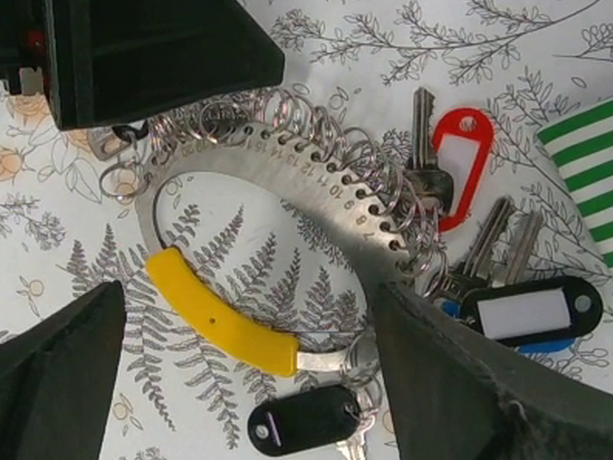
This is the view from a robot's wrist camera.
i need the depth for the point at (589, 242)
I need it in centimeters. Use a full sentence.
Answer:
The distance between the lens and the point at (589, 242) is 22.7 centimetres.
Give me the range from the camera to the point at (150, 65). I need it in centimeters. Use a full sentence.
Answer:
In camera coordinates, the point at (150, 65) has a depth of 18.8 centimetres.
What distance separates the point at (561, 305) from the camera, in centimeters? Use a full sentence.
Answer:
The scene depth at the point at (561, 305) is 22.3 centimetres.
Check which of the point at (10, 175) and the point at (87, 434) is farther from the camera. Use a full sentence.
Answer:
Of the point at (10, 175) and the point at (87, 434), the one sitting further away is the point at (10, 175).
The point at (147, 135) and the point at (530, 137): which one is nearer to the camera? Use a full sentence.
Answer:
Looking at the point at (147, 135) and the point at (530, 137), what sits nearer the lens is the point at (530, 137).
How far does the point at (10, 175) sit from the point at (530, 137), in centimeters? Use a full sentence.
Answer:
distance from the point at (530, 137) to the point at (10, 175) is roughly 24.1 centimetres
